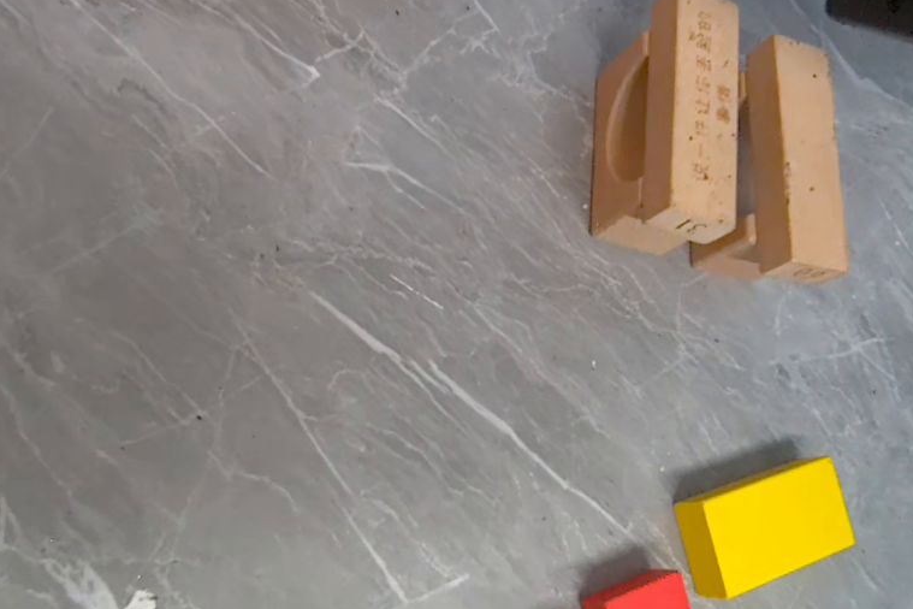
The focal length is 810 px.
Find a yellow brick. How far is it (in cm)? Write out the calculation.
Position in the image: (775, 524)
Endpoints: (746, 479), (781, 575)
Size in pixels = √((781 - 746)² + (575 - 479)²) = 102 px
Real size ≈ 3.2 cm
Depth = focal length × real size / size in pixels = 810 × 3.2 / 102 = 25.4 cm
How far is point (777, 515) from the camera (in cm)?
27.1
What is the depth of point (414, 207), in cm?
25.6
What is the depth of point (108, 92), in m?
0.226
